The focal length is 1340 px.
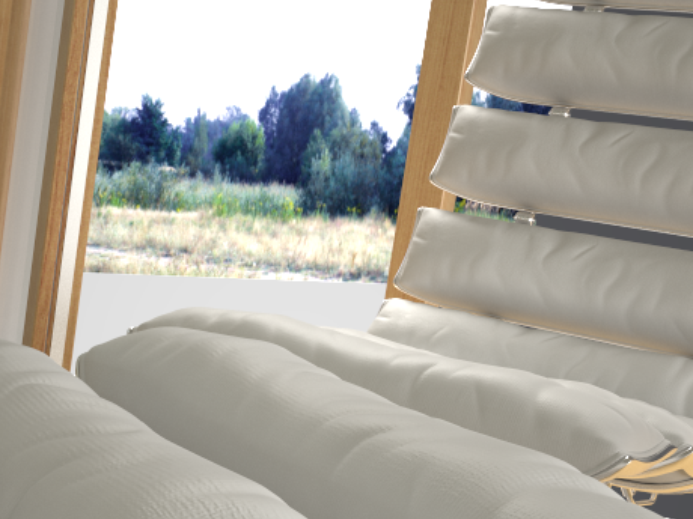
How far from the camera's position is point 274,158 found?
73.9 feet

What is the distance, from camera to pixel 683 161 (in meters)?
1.68

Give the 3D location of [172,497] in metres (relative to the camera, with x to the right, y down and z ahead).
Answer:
(-0.07, 0.09, 0.52)

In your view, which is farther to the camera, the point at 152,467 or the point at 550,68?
the point at 550,68

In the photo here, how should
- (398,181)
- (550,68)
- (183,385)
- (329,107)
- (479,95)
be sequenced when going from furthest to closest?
(398,181) → (329,107) → (479,95) → (550,68) → (183,385)

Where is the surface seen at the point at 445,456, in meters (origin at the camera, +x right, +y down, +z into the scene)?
(0.05, 0.09, 0.63)

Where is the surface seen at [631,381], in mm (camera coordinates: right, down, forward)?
(334, 143, 1573)

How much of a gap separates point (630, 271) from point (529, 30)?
40cm

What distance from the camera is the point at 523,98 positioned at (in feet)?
6.28

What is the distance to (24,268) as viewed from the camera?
2082 millimetres

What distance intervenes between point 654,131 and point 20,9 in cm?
124

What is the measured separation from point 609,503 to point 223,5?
824 inches

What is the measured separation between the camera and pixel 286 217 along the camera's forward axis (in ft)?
75.5

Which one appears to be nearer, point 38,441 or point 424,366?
point 38,441

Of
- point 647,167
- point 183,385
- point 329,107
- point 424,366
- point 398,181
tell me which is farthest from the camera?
point 398,181

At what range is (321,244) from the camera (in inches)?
940

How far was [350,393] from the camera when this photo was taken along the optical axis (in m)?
0.76

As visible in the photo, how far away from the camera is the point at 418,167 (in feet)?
7.75

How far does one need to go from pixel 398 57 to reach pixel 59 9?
23022 mm

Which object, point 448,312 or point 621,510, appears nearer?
point 621,510

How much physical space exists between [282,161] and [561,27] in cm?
2093

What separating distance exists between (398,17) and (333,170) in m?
3.15

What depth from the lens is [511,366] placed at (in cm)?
165
